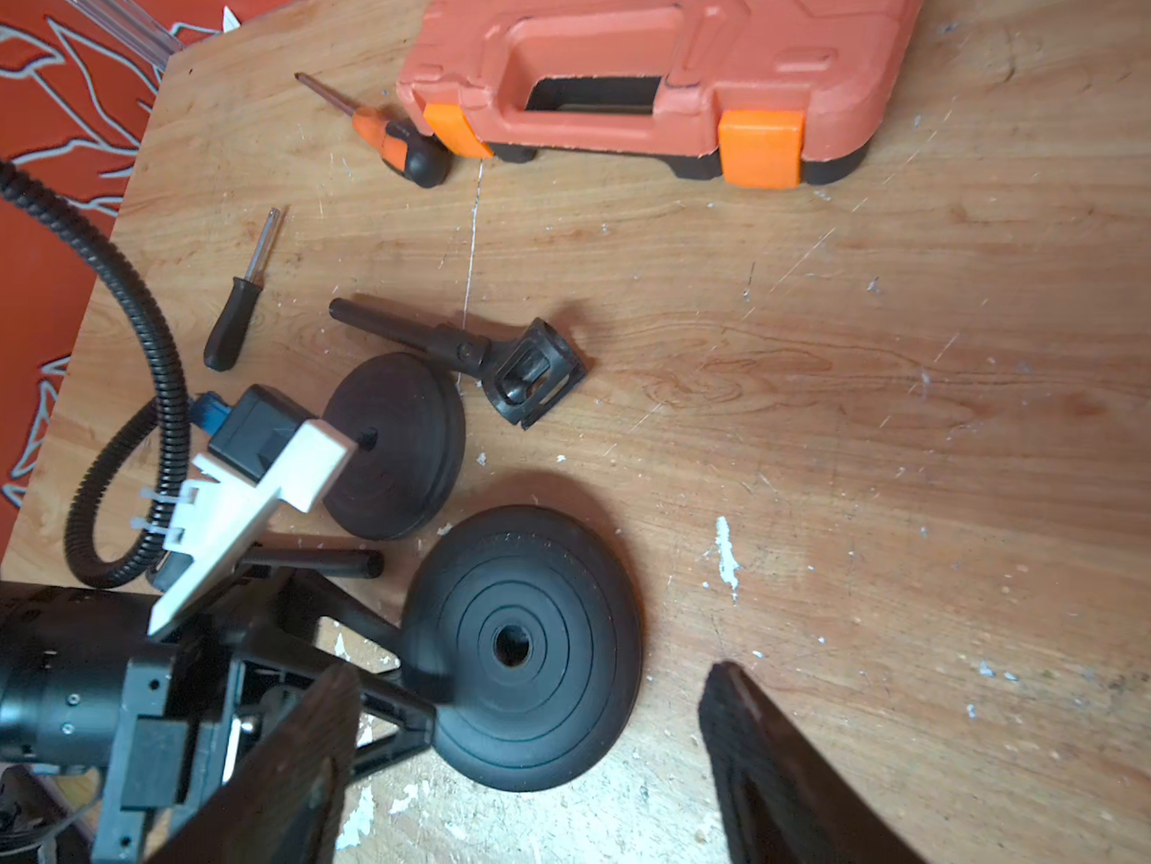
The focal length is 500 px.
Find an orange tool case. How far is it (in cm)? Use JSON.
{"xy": [734, 76], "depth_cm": 20.6}
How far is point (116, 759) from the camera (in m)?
0.157
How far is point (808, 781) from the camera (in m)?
0.069
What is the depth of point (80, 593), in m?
0.201
